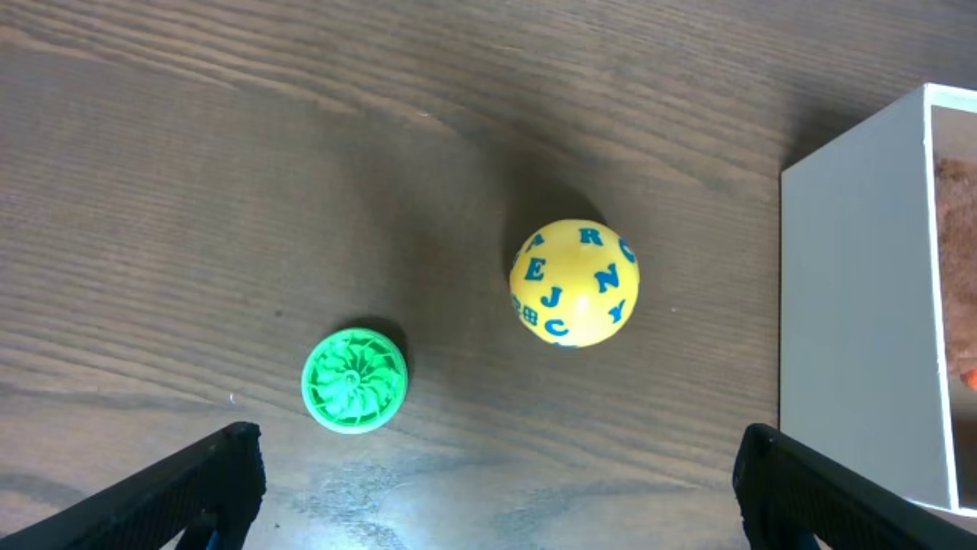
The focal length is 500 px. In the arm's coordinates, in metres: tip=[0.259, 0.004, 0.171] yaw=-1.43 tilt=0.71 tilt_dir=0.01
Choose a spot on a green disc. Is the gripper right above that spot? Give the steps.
Green disc: at (354, 375)
Where the gripper would land: (451, 417)
Offset right in the picture ~ -0.050 m
Offset up in the picture ~ 0.021 m
Picture right, in the arm's axes = (cos(yaw), sin(yaw)) = (cos(-1.43), sin(-1.43)) = (0.140, -0.990)
Picture up, in the arm's axes = (-sin(yaw), cos(yaw)) = (0.990, 0.140)
Move = offset right * picture right + offset up * picture up = -0.050 * (0.140, -0.990) + 0.021 * (0.990, 0.140) = (0.014, 0.052) m
New position = tip + move = (0.259, 0.004) + (0.014, 0.052) = (0.273, 0.056) m
Length of the move = sqrt(0.014**2 + 0.052**2) = 0.054 m
Lined up (within 0.02 m)? 0.054 >= 0.02, so no
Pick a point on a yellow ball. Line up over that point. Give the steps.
Yellow ball: at (574, 277)
Where the gripper would land: (451, 417)
Offset right in the picture ~ 0.053 m
Offset up in the picture ~ 0.064 m
Picture right, in the arm's axes = (cos(yaw), sin(yaw)) = (cos(-1.43), sin(-1.43)) = (0.140, -0.990)
Picture up, in the arm's axes = (-sin(yaw), cos(yaw)) = (0.990, 0.140)
Move = offset right * picture right + offset up * picture up = 0.053 * (0.140, -0.990) + 0.064 * (0.990, 0.140) = (0.071, -0.044) m
New position = tip + move = (0.259, 0.004) + (0.071, -0.044) = (0.330, -0.040) m
Length of the move = sqrt(0.071**2 + (-0.044)**2) = 0.084 m
Lined up already (within 0.02 m)? 0.084 >= 0.02, so no
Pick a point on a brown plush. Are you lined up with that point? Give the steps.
Brown plush: at (954, 170)
Where the gripper would land: (451, 417)
Offset right in the picture ~ 0.241 m
Offset up in the picture ~ 0.121 m
Picture right, in the arm's axes = (cos(yaw), sin(yaw)) = (cos(-1.43), sin(-1.43)) = (0.140, -0.990)
Picture up, in the arm's axes = (-sin(yaw), cos(yaw)) = (0.990, 0.140)
Move = offset right * picture right + offset up * picture up = 0.241 * (0.140, -0.990) + 0.121 * (0.990, 0.140) = (0.154, -0.222) m
New position = tip + move = (0.259, 0.004) + (0.154, -0.222) = (0.413, -0.218) m
Length of the move = sqrt(0.154**2 + (-0.222)**2) = 0.270 m
Lined up (within 0.02 m)? 0.270 >= 0.02, so no
